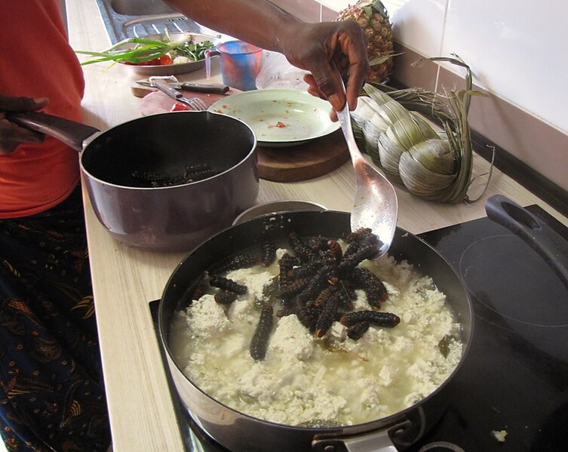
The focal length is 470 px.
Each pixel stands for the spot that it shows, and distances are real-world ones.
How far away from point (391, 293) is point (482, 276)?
0.59 ft

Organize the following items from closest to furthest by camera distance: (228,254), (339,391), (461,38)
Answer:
(339,391), (228,254), (461,38)

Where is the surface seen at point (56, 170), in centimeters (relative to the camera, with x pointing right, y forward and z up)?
(-51, 106, 12)

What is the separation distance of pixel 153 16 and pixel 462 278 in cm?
186

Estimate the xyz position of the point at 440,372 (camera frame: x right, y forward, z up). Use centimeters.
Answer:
(18, 55, -17)

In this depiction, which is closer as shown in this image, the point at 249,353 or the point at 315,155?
the point at 249,353

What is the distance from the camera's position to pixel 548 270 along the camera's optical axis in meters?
0.75

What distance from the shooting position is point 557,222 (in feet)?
2.71

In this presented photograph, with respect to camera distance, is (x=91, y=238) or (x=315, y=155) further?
(x=315, y=155)

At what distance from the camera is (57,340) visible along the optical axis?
118 cm

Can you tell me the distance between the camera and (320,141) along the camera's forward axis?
41.0 inches

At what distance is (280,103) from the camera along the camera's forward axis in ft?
3.82

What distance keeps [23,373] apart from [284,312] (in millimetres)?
831

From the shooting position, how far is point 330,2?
4.86 ft

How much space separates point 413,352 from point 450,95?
551 mm

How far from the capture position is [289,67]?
1.36 meters

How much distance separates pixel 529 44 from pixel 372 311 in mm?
583

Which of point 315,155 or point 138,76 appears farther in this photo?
point 138,76

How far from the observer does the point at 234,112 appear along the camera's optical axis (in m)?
1.13

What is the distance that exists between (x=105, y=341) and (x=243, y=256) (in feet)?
0.75

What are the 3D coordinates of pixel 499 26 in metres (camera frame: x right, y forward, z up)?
(0.41, 0.89, 0.38)

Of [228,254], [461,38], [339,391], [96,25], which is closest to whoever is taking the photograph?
[339,391]

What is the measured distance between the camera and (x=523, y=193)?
915 millimetres
